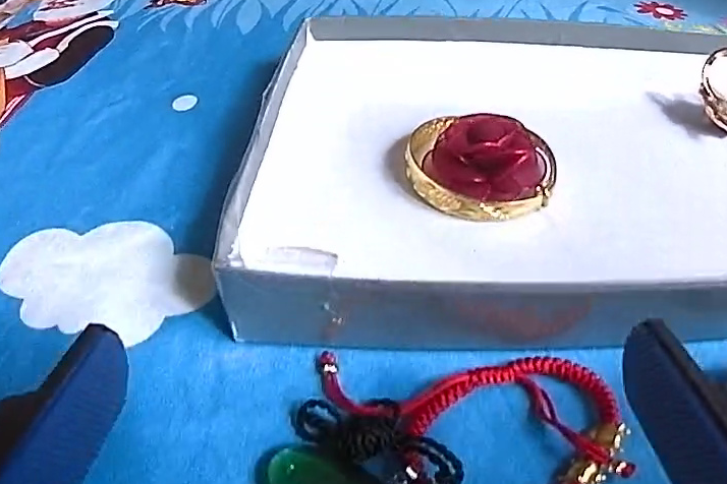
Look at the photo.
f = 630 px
Q: If the green pendant and the red rose at pixel (482, 156) were swept leftward together in the camera's view, which of the green pendant or the red rose at pixel (482, 156) would be at the back, liable to be bumped from behind?
A: the red rose
Q: If this photo were mirrored left-to-right, would the red rose at pixel (482, 156) then appear to the left of the green pendant?
A: yes
Q: If the camera were focused on the green pendant, would switching to the red rose at pixel (482, 156) mean focusing nearer?
A: no
Q: Once the picture is rotated 180 degrees, which would have the smaller top-origin y pixel value, the red rose at pixel (482, 156) or the green pendant?
A: the green pendant
Q: If depth is the z coordinate along the optical axis, pointing away from the lens, is the depth of the red rose at pixel (482, 156) lower than that of the green pendant?
A: no
